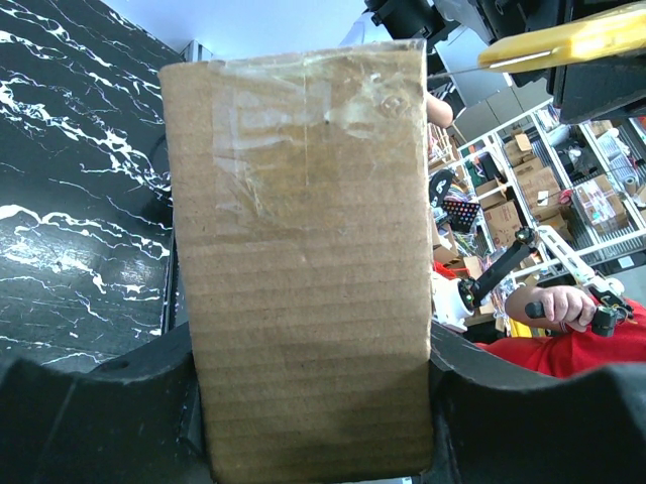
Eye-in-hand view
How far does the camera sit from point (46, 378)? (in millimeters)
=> Close to 39mm.
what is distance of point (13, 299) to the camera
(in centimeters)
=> I'd say 35.7cm.
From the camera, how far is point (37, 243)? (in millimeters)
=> Around 391mm.
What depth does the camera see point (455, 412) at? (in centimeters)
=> Roughly 7.0cm.
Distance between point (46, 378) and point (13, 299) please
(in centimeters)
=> My estimate is 41.1cm.
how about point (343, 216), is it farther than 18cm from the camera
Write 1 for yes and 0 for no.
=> 0
